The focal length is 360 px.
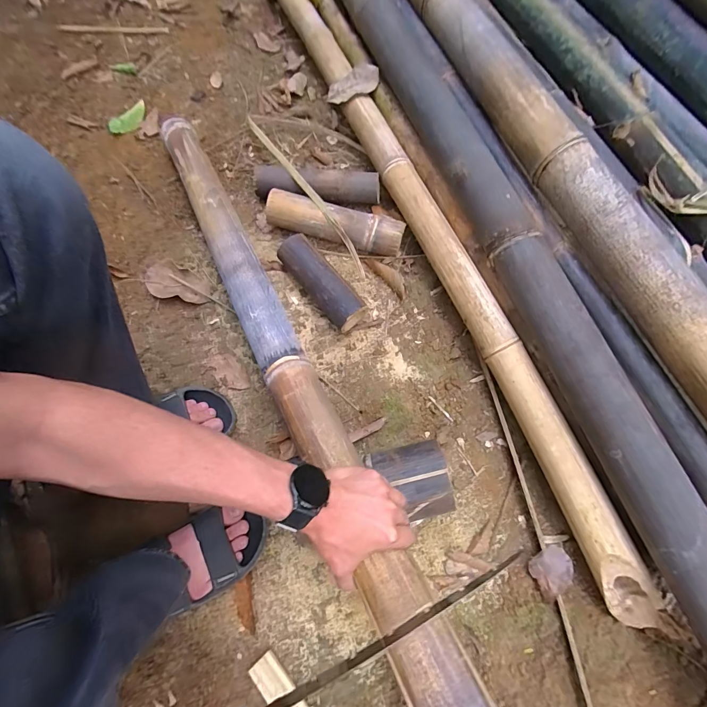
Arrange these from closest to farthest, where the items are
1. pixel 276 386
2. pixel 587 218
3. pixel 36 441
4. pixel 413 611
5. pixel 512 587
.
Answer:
pixel 36 441, pixel 413 611, pixel 276 386, pixel 512 587, pixel 587 218

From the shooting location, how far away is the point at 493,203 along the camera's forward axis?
547 mm

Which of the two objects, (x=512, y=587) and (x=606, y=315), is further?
(x=606, y=315)

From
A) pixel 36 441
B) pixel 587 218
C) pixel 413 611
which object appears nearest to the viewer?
pixel 36 441

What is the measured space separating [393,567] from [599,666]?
34.6 cm

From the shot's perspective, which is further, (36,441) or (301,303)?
(301,303)

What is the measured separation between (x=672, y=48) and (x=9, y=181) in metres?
1.062

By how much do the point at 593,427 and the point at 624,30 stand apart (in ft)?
2.788

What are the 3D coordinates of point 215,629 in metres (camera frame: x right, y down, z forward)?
(-0.194, 0.388, 0.509)

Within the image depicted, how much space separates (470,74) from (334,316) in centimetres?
55.3

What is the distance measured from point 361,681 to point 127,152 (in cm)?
101.0

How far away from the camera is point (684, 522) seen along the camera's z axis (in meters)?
0.400

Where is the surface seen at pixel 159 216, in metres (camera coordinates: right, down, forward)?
(-0.367, -0.259, 0.683)

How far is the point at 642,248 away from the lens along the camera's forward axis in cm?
52.0

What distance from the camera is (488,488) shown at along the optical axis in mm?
556

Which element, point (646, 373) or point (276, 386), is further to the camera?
point (646, 373)

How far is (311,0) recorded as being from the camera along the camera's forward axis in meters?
0.795

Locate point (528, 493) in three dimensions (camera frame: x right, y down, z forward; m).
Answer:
(0.256, 0.205, 0.529)

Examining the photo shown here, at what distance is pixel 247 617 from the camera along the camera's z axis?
0.506 metres

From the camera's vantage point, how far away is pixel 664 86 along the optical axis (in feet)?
2.351

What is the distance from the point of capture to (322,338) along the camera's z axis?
0.635 m

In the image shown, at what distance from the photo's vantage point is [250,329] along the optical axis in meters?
0.505

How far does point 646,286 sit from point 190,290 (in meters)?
0.720
